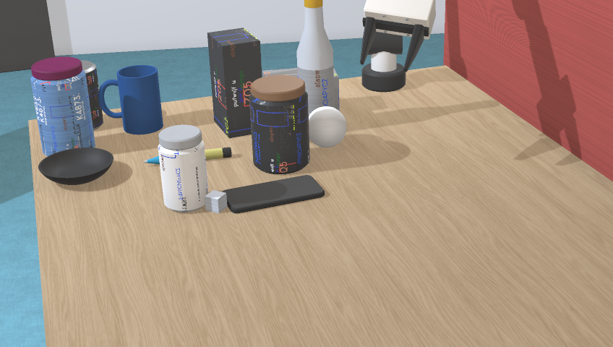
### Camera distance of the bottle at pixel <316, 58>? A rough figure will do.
approx. 5 ft

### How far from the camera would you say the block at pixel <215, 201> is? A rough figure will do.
approx. 4 ft

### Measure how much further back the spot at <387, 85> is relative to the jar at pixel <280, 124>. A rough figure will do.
approx. 1 ft

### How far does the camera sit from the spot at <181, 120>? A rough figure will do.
approx. 5 ft

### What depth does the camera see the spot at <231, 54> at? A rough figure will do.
approx. 5 ft

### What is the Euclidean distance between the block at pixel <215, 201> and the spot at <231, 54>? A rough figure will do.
approx. 1 ft

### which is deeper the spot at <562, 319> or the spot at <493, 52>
the spot at <493, 52>

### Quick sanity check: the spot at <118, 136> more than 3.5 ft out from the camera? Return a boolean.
true

